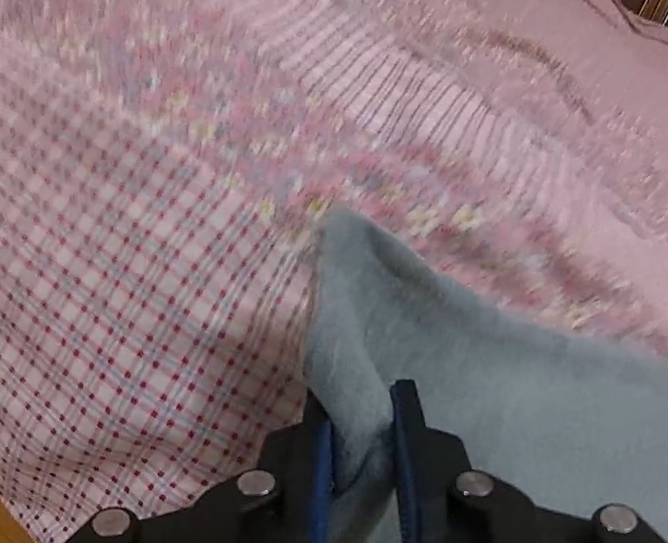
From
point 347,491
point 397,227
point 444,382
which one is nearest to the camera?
point 347,491

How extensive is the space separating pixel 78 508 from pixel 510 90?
0.313m

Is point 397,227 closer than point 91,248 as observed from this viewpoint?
No

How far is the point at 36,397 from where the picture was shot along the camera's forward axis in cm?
11.7

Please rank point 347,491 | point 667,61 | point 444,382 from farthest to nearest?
point 667,61 > point 444,382 > point 347,491

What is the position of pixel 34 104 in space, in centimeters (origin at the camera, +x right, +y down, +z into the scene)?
(-10.7, -5.9, 13.6)

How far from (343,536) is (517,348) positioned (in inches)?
3.78

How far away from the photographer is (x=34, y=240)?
0.420 feet

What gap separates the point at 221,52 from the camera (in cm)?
18.0

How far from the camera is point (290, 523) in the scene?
6.9cm

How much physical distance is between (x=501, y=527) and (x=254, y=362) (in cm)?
9.1

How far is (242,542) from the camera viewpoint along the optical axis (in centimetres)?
6.3

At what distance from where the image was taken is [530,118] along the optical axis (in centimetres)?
26.2

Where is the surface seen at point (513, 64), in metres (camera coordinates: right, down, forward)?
(0.131, -0.153, 0.305)

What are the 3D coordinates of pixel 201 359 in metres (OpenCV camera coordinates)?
(-0.039, 0.026, 0.133)

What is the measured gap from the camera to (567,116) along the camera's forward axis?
294mm

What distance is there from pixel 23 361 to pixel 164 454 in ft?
0.173

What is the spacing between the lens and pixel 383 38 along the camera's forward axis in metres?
0.246

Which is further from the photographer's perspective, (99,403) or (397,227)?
(397,227)

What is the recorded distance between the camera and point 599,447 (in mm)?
144

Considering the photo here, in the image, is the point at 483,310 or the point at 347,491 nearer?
the point at 347,491

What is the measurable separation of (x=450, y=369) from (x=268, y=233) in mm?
75

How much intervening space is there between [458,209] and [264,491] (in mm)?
142
